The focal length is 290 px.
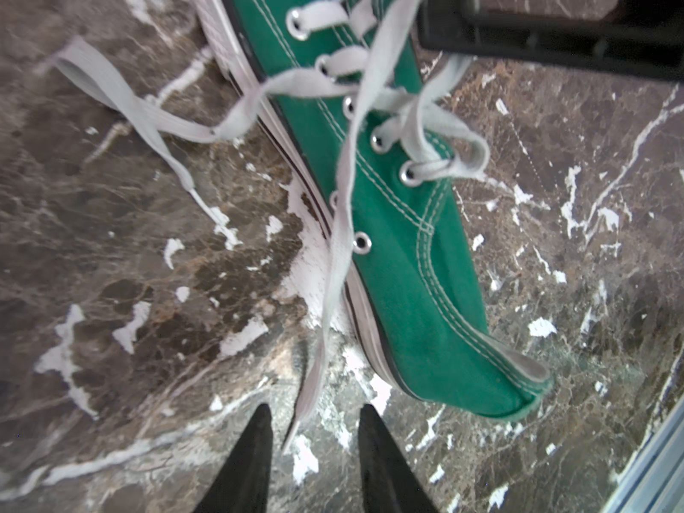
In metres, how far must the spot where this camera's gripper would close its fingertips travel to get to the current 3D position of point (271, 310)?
0.059

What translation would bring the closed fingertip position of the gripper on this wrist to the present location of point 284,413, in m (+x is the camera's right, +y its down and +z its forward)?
(-0.019, 0.024, 0.050)

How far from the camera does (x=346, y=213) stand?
112 millimetres

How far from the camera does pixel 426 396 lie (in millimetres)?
137

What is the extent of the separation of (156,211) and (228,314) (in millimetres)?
54

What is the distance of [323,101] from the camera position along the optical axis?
11.2 centimetres

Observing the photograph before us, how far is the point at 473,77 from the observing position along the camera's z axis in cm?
19.3

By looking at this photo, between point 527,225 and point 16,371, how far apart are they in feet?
0.937

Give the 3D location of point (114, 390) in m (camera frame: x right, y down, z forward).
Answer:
(-0.098, 0.054, 0.113)

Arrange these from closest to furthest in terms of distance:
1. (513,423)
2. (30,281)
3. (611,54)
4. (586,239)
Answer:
(611,54) → (30,281) → (513,423) → (586,239)

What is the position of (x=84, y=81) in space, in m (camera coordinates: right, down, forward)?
(-0.107, -0.068, 0.108)

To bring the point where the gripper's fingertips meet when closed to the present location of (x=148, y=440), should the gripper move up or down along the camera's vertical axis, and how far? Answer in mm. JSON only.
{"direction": "down", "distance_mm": 26}

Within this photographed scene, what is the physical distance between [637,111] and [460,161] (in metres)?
0.262

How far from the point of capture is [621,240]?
257 millimetres

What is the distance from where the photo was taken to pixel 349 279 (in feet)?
0.451

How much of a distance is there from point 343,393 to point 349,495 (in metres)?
0.053

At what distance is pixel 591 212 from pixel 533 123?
0.083m

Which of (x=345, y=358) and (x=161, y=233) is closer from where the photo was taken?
(x=161, y=233)

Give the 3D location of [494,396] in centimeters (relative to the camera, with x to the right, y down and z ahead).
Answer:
(6.0, 5.3, 12.2)

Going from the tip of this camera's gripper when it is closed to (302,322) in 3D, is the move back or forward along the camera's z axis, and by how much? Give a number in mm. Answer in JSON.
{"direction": "forward", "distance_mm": 54}

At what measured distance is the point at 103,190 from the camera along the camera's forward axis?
4.38 inches

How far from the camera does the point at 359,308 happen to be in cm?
14.0

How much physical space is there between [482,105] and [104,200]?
8.60 inches

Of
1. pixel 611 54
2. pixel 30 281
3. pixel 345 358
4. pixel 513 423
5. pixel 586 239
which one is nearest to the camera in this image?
pixel 611 54

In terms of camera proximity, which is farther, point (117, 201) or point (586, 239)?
point (586, 239)

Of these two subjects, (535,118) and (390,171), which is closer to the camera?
(390,171)

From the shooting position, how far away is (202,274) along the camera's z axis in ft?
0.418
